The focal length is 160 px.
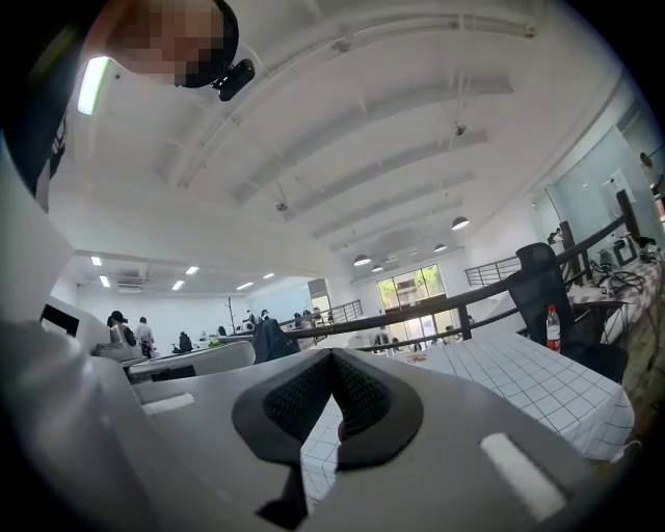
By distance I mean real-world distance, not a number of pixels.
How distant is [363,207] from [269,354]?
413.2 centimetres

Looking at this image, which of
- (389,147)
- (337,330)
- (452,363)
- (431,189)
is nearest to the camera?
(452,363)

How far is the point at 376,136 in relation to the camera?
220.4 cm

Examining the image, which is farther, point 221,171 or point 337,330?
point 221,171

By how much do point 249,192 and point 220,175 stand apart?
2.178 ft

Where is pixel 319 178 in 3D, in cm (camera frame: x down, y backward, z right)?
(-186.1, -297.7, -29.1)

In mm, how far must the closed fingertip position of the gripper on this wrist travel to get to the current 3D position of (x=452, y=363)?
870

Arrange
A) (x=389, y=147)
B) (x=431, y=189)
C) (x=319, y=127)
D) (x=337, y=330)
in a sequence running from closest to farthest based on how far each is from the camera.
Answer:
1. (x=337, y=330)
2. (x=319, y=127)
3. (x=389, y=147)
4. (x=431, y=189)

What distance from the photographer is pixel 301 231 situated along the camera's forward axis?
465.0 centimetres

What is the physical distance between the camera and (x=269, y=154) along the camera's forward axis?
2.05 metres

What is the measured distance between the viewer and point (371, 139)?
226.6 centimetres

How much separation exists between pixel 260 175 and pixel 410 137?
2841 mm

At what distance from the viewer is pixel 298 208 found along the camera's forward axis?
12.163 feet

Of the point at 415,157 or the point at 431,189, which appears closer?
the point at 415,157

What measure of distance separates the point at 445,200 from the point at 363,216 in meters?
2.66

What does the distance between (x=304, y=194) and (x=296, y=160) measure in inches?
43.18

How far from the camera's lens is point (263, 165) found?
221.7 centimetres

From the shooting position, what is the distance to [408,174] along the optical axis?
10.323 ft

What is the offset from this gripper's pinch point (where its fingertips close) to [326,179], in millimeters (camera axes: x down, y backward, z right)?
(-1931, -2942, -137)

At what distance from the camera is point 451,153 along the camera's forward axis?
252.3cm

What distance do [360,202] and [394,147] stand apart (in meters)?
1.65

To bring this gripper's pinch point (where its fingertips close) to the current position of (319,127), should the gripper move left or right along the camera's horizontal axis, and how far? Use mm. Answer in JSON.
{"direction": "left", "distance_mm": 202}

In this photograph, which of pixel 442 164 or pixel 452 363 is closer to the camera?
pixel 452 363

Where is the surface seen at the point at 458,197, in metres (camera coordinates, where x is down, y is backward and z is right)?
(-2.206, -3.915, 3.921)

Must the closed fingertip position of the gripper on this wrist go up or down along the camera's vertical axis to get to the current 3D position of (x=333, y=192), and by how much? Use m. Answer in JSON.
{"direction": "up", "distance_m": 1.774}

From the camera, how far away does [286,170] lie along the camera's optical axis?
7.893ft

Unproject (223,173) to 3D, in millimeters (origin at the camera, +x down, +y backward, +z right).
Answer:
(-1575, -2049, -1811)
